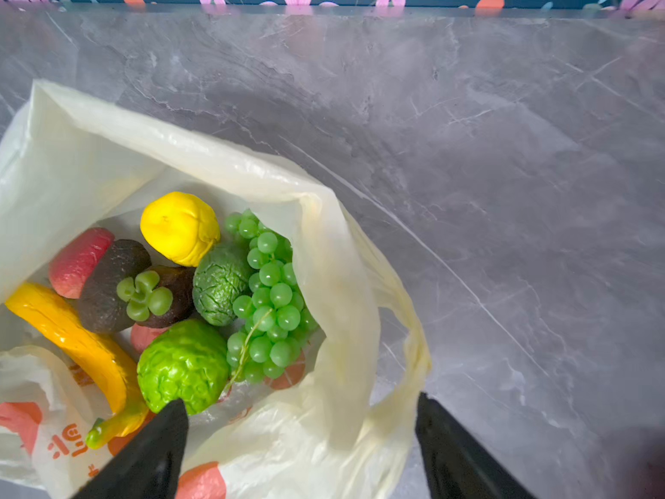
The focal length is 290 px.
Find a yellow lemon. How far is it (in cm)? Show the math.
Position in the image: (179, 222)
Endpoints: (158, 251), (202, 201)
Size in pixels = √((202 − 158)² + (251 − 201)²) = 67 px
Real size ≈ 5.9 cm
Distance = focal length × real size / size in pixels = 290 × 5.9 / 67 = 25.5 cm
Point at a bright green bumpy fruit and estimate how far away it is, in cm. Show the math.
Position in the image: (182, 366)
Endpoints: (158, 336), (210, 405)
Size in pixels = √((210 − 158)² + (405 − 336)²) = 86 px
Real size ≈ 6.8 cm
Distance = focal length × real size / size in pixels = 290 × 6.8 / 86 = 22.9 cm
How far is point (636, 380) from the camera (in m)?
0.25
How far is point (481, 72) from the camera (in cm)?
33.8
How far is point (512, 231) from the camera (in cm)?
28.8
